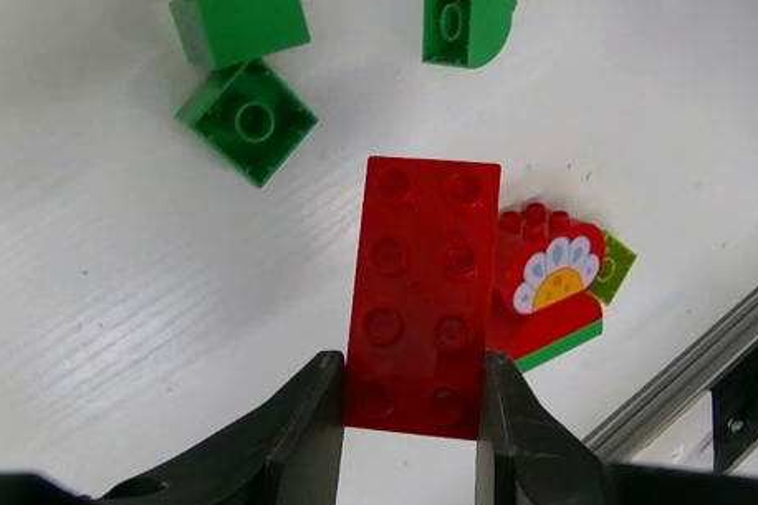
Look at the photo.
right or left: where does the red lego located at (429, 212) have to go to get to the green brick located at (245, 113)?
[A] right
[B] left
[B]
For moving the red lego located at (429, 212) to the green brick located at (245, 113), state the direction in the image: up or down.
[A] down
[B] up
[B]
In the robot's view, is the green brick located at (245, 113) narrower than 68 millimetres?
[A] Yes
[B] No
[A]
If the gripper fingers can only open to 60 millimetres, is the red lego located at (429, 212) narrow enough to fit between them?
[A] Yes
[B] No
[A]
